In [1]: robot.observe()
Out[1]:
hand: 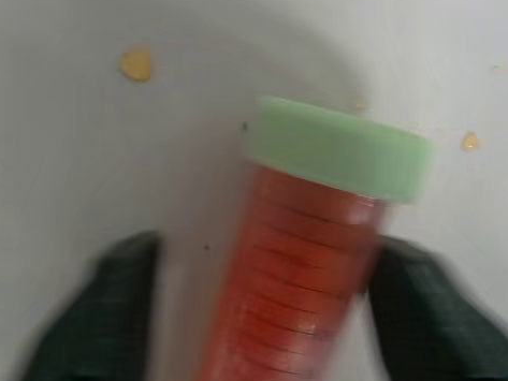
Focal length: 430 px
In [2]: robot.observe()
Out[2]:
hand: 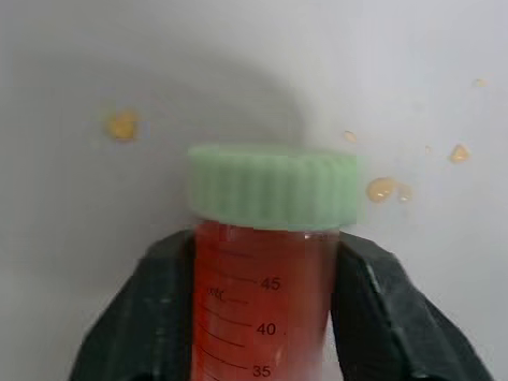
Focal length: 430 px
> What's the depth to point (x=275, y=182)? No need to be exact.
Somewhere near 3 in.
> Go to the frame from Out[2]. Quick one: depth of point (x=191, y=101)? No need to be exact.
Somewhere near 4 in.
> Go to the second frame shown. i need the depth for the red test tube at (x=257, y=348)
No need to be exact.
Roughly 3 in from the viewpoint.
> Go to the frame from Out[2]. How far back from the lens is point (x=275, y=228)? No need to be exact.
Around 3 in.
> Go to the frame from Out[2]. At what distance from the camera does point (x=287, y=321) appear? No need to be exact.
It's roughly 3 in from the lens.
